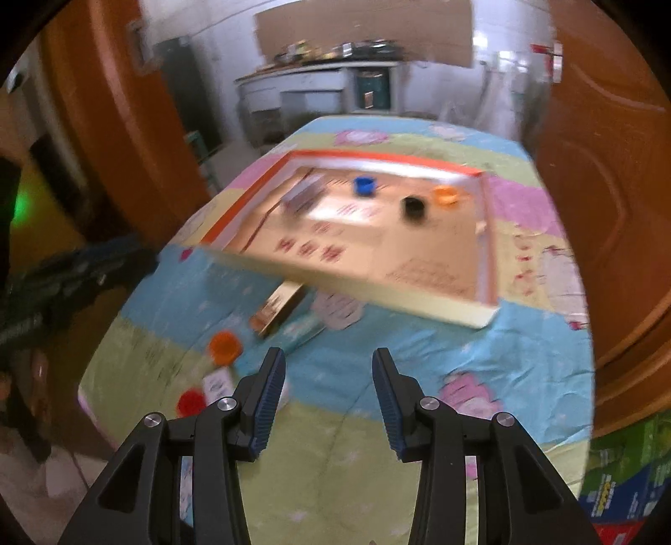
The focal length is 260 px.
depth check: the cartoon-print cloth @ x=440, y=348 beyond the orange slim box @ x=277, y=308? no
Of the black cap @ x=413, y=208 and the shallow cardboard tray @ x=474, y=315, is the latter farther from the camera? no
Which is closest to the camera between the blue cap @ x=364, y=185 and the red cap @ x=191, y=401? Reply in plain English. Looking at the blue cap @ x=364, y=185 and the red cap @ x=191, y=401, the camera sits closer to the red cap.
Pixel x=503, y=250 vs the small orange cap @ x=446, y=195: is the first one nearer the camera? yes
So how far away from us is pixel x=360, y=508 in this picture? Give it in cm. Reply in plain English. Pixel x=360, y=508 sits 12.5 cm from the camera.
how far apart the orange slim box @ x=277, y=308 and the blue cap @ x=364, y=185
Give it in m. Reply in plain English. The blue cap @ x=364, y=185 lies at a distance from the orange slim box @ x=277, y=308 of about 0.195 m.
